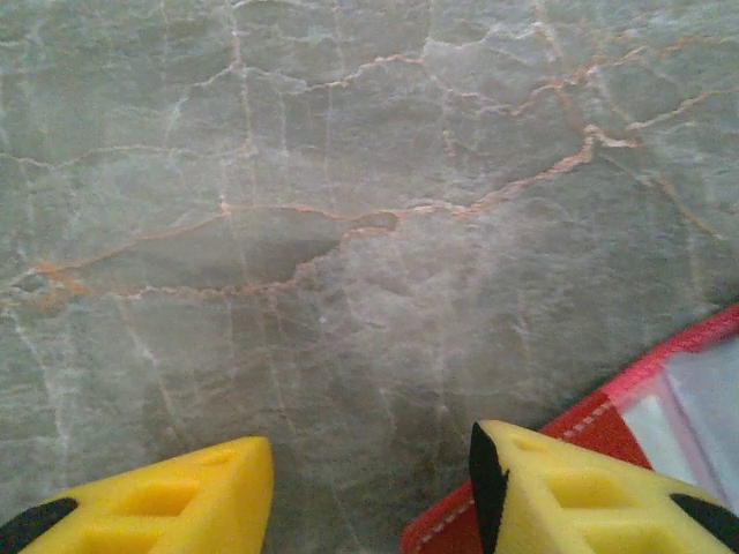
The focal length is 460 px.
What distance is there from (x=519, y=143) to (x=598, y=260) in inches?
1.37

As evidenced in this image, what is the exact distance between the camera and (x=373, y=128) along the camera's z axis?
101 mm

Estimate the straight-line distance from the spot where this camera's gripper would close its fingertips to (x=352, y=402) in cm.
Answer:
1.0

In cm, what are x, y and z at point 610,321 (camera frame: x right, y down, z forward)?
(6.1, 1.1, 11.1)

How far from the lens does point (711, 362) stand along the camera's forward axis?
11.1cm

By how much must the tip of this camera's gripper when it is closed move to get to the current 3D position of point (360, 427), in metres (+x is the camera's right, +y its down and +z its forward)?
(-0.002, -0.002, 0.006)

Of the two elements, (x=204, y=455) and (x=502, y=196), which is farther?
(x=502, y=196)

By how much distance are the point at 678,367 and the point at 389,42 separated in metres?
0.104

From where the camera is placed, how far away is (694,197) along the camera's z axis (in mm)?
117

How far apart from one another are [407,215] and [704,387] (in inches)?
3.32

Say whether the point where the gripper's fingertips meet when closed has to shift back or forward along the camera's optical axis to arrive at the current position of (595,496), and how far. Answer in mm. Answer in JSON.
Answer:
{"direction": "back", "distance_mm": 23}

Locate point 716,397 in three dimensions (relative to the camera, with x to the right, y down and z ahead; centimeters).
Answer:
(8.6, 2.9, 10.9)

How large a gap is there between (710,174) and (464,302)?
7.6 cm

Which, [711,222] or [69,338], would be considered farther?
[711,222]

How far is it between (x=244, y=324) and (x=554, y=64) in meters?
0.096

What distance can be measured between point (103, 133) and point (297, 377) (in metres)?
0.064

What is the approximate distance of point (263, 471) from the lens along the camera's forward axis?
3.42 inches

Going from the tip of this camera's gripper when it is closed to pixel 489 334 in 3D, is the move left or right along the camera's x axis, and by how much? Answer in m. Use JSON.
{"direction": "right", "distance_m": 0.028}

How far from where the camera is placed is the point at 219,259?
95 mm

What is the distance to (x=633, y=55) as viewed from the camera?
114mm

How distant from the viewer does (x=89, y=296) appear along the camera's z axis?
9.0 cm

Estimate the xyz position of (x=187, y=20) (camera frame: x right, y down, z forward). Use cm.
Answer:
(-3.7, -5.4, 9.4)

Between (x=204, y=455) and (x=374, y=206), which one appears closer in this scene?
(x=204, y=455)

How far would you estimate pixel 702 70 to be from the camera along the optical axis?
118 millimetres

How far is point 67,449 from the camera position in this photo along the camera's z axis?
0.088 meters
